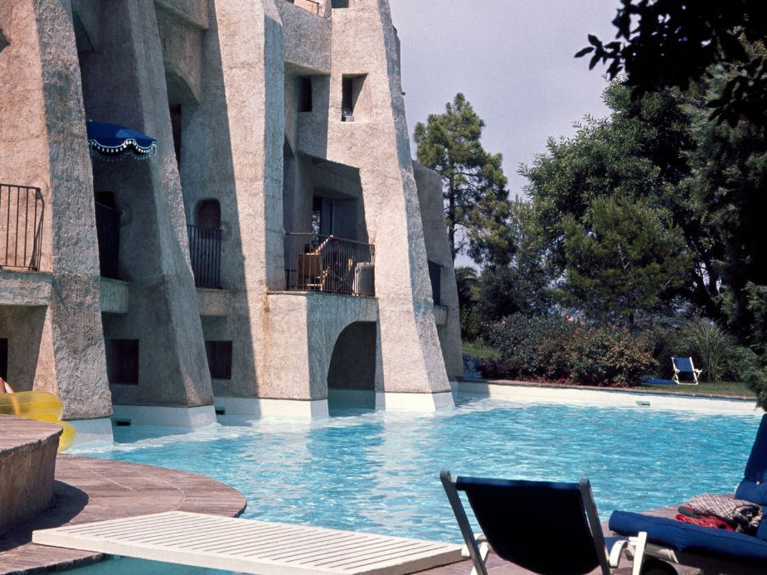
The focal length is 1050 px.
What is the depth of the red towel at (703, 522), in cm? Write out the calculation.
Edges: (674, 518), (732, 527)
Real span ~ 38.3 cm
Span in the image = sqrt((732 - 674)**2 + (527 - 518)**2) = 59 px
Distance from the camera = focal length * real span / span in the image = 1050 * 38.3 / 59 = 681.6 cm
